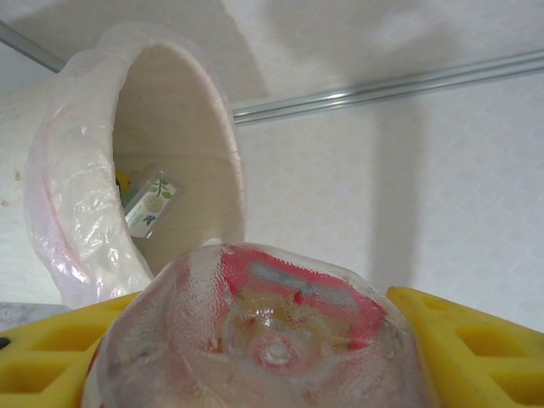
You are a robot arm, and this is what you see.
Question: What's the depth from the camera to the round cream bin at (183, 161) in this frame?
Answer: The estimated depth of the round cream bin at (183, 161) from the camera is 46.6 cm.

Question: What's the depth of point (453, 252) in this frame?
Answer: The estimated depth of point (453, 252) from the camera is 68.2 cm.

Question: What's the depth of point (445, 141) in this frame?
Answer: The estimated depth of point (445, 141) from the camera is 71.2 cm.

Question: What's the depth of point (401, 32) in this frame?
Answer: The estimated depth of point (401, 32) from the camera is 56.3 cm.

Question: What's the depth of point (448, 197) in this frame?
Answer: The estimated depth of point (448, 197) from the camera is 69.8 cm.

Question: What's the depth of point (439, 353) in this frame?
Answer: The estimated depth of point (439, 353) from the camera is 6.2 cm.

